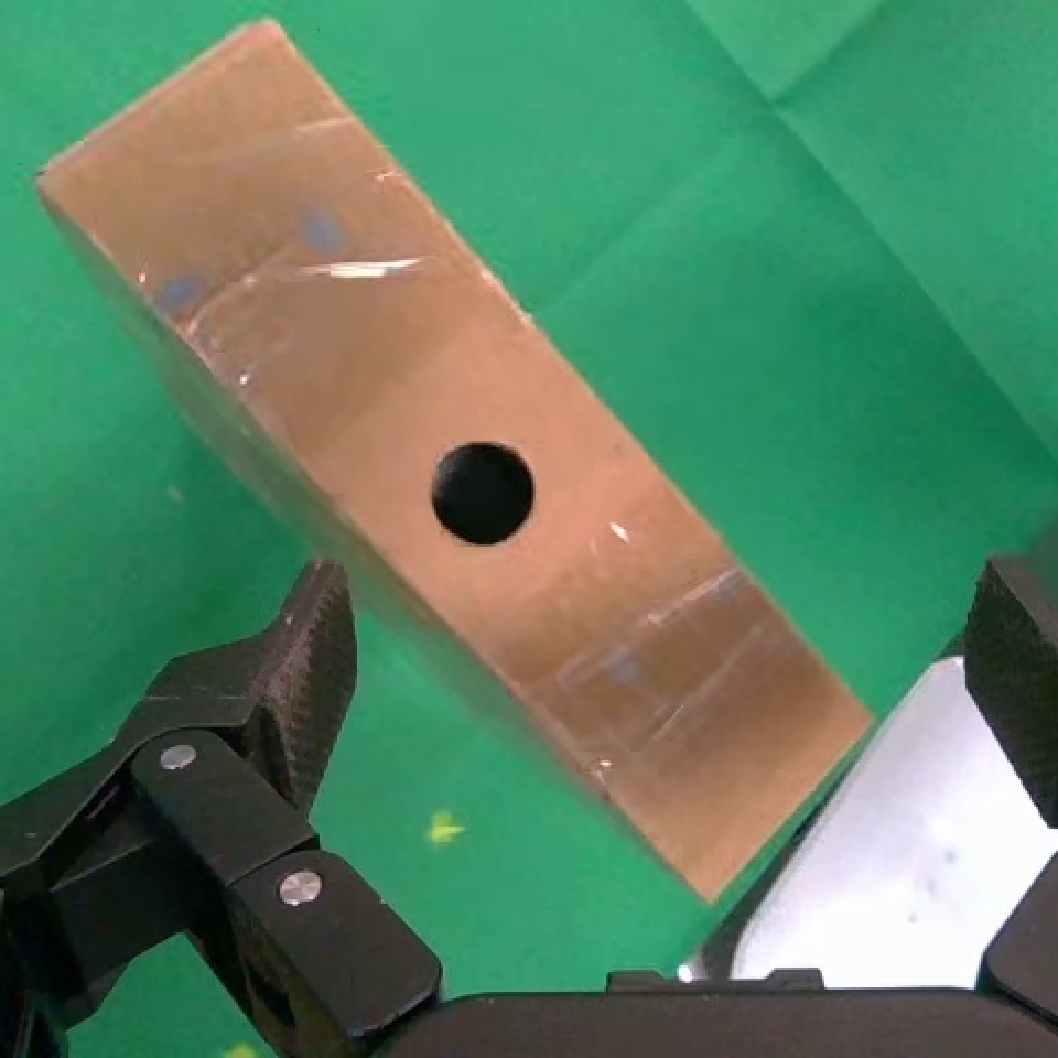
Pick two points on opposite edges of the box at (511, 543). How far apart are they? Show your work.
Real size ≈ 18.5 cm
Edge pixels: (133, 105), (767, 839)
Size in the image = √((767 - 133)² + (839 - 105)²) = 970 px
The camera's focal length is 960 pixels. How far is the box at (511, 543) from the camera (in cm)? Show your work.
Distance = focal length · real size / size in the image = 960 · 18.5 / 970 = 18.3 cm
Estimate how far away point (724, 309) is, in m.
0.467
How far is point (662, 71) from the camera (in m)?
0.454
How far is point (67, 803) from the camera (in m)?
0.102
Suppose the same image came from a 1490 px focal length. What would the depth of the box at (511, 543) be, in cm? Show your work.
Distance = focal length · real size / size in the image = 1490 · 18.5 / 970 = 28.4 cm
